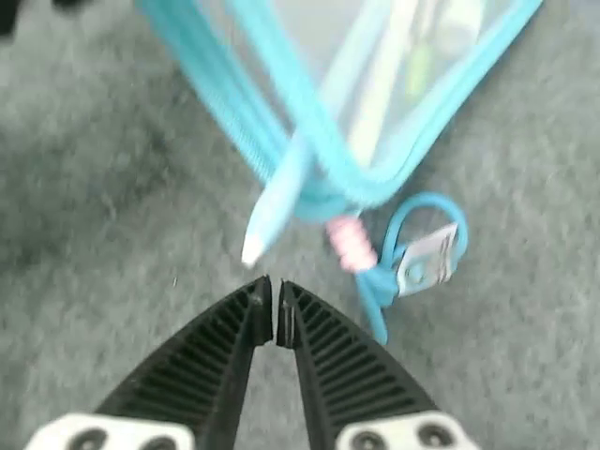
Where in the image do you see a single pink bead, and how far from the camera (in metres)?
(349, 242), 0.215 metres

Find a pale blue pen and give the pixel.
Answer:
(278,209)

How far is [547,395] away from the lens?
23.6 cm

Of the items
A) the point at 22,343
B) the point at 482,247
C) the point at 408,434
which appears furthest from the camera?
the point at 482,247

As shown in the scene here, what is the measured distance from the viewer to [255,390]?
212 millimetres

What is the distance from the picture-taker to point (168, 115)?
0.210 meters

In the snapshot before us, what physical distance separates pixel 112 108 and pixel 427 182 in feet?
0.539

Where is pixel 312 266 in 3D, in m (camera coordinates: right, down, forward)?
(0.002, 0.021, 0.218)

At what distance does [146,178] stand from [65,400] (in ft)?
0.364

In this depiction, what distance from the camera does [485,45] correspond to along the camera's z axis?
230 millimetres

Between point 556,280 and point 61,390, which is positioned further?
point 556,280

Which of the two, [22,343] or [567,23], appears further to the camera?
[567,23]

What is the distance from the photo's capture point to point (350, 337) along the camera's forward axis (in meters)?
0.107

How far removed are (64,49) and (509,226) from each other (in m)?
0.246

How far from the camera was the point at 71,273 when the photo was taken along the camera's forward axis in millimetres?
201

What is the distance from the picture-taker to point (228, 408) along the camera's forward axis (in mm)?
92

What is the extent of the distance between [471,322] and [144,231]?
0.177 metres

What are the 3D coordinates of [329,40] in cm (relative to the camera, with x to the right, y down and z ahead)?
(1.1, -9.6, 22.1)

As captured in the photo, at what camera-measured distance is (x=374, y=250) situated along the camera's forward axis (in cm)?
22.4
